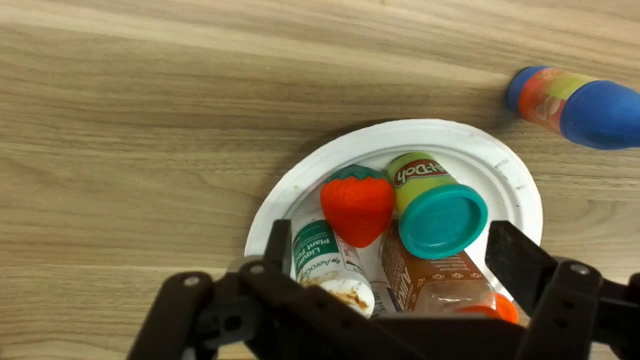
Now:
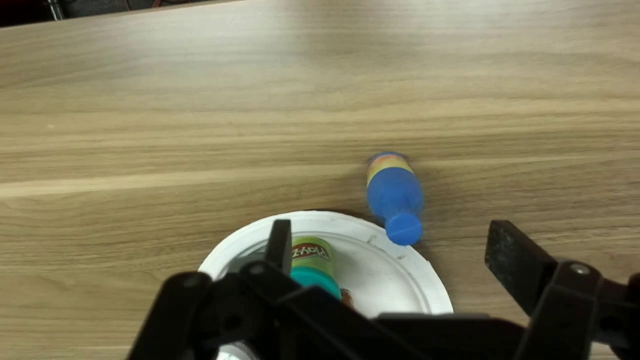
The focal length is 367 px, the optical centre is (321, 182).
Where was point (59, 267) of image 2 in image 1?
[49, 149]
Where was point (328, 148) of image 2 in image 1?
[479, 47]
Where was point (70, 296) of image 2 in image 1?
[59, 194]
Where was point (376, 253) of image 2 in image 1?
[491, 180]
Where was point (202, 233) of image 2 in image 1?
[287, 130]
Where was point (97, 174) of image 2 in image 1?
[148, 14]
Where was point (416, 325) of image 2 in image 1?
on the gripper
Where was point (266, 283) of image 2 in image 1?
on the gripper
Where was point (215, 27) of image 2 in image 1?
out of view
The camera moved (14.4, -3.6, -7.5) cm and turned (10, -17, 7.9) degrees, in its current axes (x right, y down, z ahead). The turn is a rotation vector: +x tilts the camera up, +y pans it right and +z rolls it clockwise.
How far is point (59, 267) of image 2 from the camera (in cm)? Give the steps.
In image 1: (49, 149)
Lens distortion: small
Corrected for the turn = (49, 149) rotated by (-10, 17, -7.9) degrees = (192, 239)
Disparity in x = 192 - 59 = 133 px
Pixels from centre = 192 - 321 = -129 px
Depth = (focal length × move right - pixels from centre × move ahead) / disparity = (367 × 14.4 - (-129) × (-7.5)) / 133 = (5284.8 - 967.5) / 133 = 4317.3 / 133 = 32.5 cm
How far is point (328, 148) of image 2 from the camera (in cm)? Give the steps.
In image 1: (479, 47)
Lens distortion: small
Corrected for the turn = (479, 47) rotated by (-10, 17, -7.9) degrees = (596, 68)
Disparity in x = 596 - 328 = 268 px
Pixels from centre = 596 - 321 = 275 px
Depth = (focal length × move right - pixels from centre × move ahead) / disparity = (367 × 14.4 - 275 × (-7.5)) / 268 = (5284.8 - (-2062.5)) / 268 = 7347.3 / 268 = 27.4 cm
